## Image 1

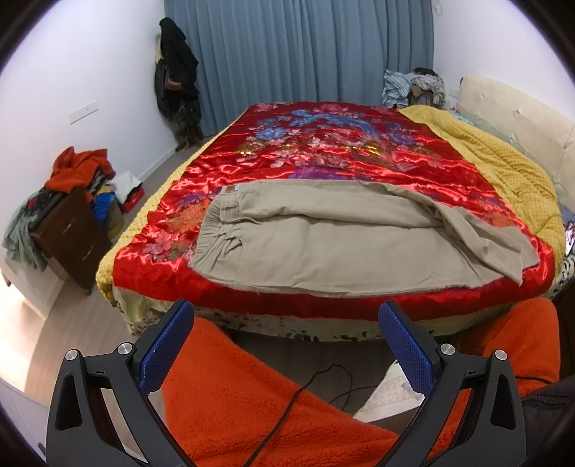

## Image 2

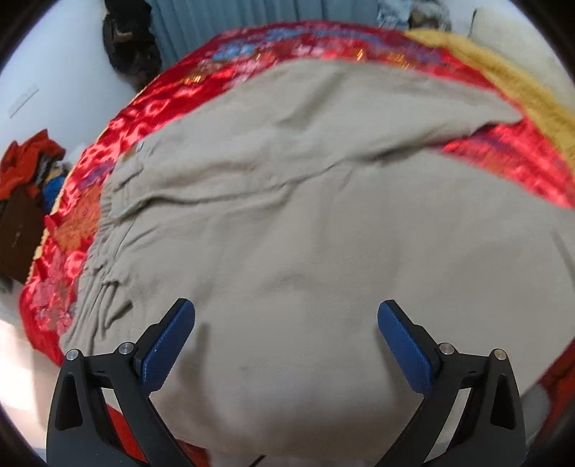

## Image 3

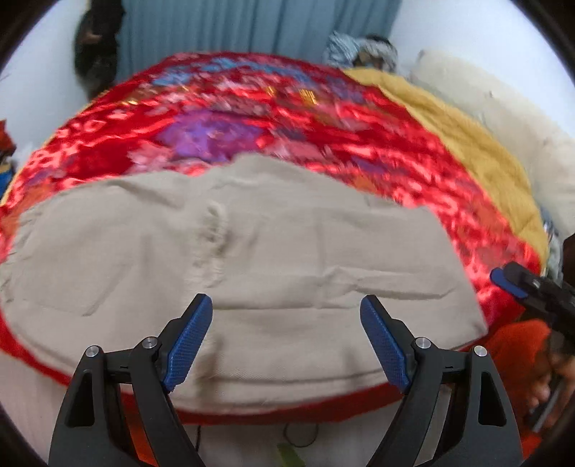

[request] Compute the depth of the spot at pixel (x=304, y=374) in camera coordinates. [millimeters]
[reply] Looks like 142 mm.
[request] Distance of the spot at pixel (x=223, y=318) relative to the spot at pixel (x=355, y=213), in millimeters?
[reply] Just about 184 mm.
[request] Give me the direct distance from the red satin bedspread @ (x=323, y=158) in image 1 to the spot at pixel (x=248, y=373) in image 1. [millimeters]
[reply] Approximately 648 mm.
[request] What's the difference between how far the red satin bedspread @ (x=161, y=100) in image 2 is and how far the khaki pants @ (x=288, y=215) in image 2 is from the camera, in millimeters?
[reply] 166 mm.
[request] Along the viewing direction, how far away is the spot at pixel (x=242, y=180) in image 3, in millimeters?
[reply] About 235 mm.
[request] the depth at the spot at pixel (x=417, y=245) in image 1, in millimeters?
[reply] Its depth is about 399 mm.
